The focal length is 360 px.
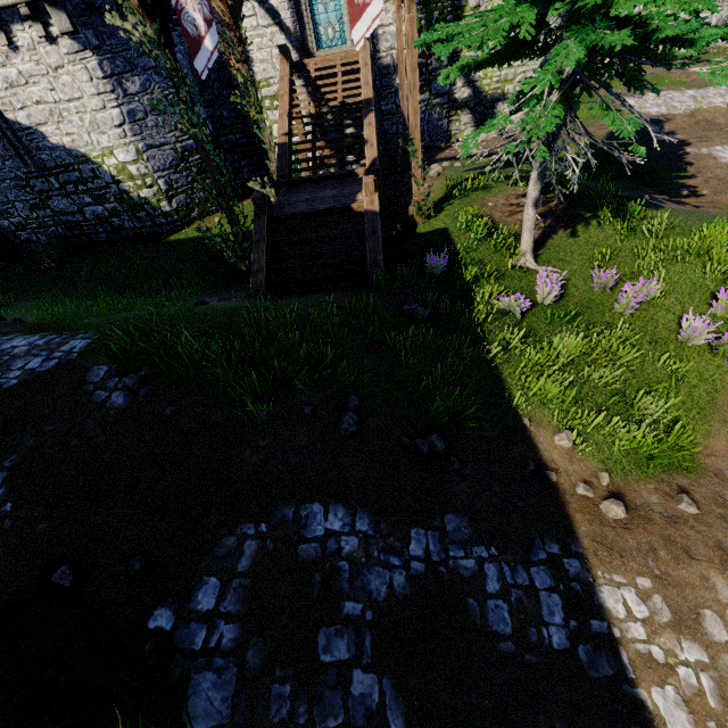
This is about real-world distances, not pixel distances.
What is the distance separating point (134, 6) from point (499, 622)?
13.5 meters

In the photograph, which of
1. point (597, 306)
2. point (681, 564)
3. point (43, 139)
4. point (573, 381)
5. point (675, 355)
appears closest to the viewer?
point (681, 564)

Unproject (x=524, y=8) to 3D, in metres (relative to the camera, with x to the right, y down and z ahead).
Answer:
(2.84, -6.27, 6.42)

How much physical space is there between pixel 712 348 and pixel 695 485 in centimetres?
306

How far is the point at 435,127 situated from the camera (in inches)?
735

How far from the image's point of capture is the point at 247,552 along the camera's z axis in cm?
417

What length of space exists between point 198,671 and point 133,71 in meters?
19.4

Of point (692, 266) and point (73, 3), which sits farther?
point (73, 3)

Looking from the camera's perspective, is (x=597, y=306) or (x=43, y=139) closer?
(x=597, y=306)

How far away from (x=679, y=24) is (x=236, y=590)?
9.06 meters

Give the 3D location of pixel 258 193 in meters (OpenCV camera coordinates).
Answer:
(-2.80, -4.53, 9.70)

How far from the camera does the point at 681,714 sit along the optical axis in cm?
374

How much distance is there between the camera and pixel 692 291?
7.85m

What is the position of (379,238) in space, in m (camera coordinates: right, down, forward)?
(0.38, -3.14, 9.09)

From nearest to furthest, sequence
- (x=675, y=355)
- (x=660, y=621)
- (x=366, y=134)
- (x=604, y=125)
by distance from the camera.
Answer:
(x=660, y=621) → (x=675, y=355) → (x=366, y=134) → (x=604, y=125)

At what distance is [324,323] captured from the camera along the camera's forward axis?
6328mm

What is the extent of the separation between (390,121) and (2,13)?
47.8ft

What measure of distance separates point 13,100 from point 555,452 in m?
21.9

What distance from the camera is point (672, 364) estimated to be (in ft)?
22.2

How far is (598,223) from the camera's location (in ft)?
34.6

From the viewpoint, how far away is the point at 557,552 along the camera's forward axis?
4828mm

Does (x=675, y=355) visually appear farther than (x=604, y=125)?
No

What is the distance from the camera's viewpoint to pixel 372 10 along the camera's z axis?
7.79 metres
